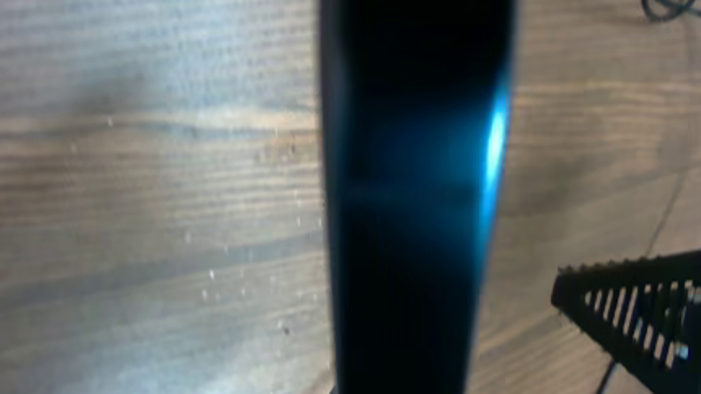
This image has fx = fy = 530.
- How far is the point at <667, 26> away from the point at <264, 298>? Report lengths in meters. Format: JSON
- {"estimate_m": 0.370}
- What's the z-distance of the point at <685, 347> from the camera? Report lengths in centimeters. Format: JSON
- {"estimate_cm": 19.3}
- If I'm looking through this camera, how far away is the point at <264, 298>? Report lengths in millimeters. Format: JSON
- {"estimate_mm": 290}
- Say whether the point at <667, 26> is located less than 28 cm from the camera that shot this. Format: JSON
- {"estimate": false}
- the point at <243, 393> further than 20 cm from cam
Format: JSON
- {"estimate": true}
